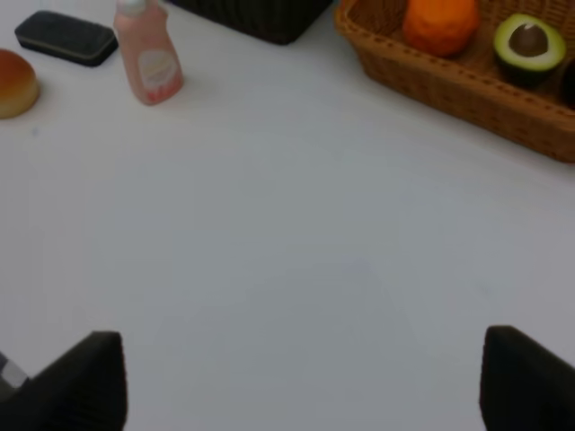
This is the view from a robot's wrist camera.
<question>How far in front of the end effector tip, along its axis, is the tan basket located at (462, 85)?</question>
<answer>Roughly 36.2 cm.</answer>
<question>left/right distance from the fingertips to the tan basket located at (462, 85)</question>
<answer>Estimate: 14.3 cm right.</answer>
